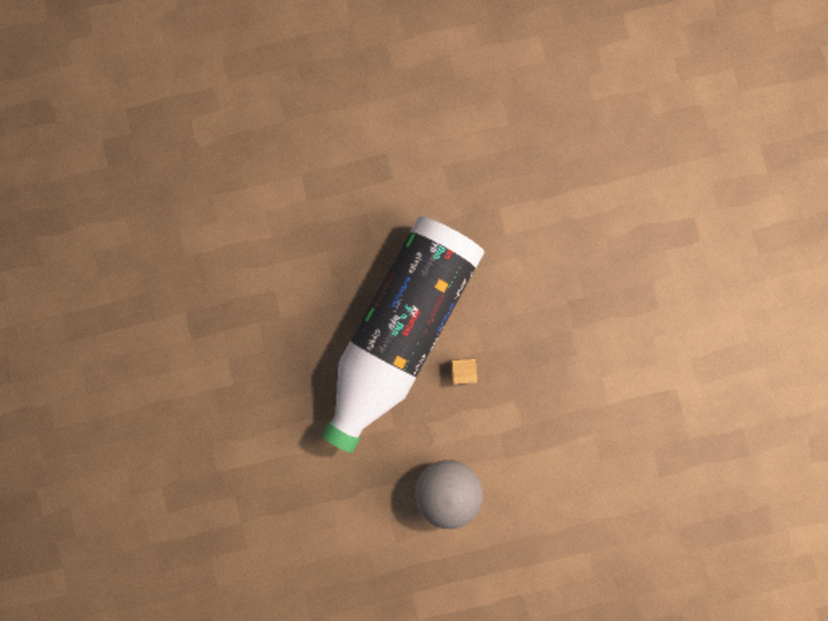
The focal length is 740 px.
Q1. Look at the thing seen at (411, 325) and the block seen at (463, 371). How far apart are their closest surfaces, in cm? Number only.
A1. 2.2

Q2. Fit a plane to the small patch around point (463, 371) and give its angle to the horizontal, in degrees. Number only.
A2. 1

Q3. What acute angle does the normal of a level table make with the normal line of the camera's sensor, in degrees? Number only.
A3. 2

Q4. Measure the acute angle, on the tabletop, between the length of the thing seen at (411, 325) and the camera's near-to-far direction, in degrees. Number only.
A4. 27

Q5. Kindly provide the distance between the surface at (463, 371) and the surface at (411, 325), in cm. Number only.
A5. 7.2

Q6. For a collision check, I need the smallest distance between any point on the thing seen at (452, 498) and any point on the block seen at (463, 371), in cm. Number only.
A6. 6.4

